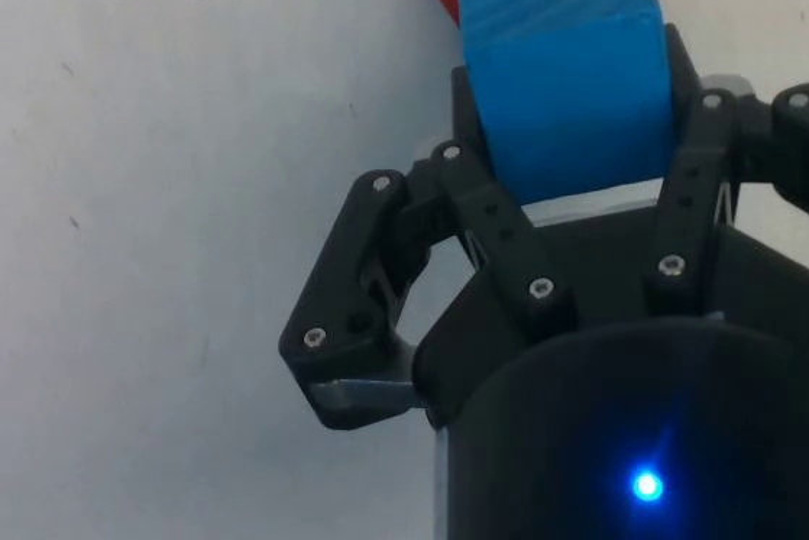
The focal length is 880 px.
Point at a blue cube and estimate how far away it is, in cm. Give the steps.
Pixel: (544, 102)
Opposite edges: (473, 91), (665, 52)
Size in the image = sqrt((665 - 473)^2 + (91 - 52)^2) = 196 px
Real size: about 4.3 cm
Distance = focal length * real size / size in the image = 880 * 4.3 / 196 = 19.3 cm
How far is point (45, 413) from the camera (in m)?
0.42
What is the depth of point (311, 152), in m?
0.35
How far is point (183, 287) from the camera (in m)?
0.39
